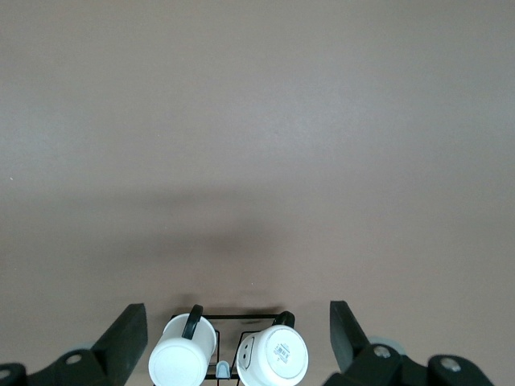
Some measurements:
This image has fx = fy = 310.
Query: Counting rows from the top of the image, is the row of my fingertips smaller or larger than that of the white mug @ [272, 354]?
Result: smaller
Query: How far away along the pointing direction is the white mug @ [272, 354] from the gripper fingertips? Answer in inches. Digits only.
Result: 10.6
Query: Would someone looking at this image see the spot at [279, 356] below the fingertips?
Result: yes
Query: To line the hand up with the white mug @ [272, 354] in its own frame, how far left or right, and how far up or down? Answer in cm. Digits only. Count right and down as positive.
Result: +3.2, +20.8
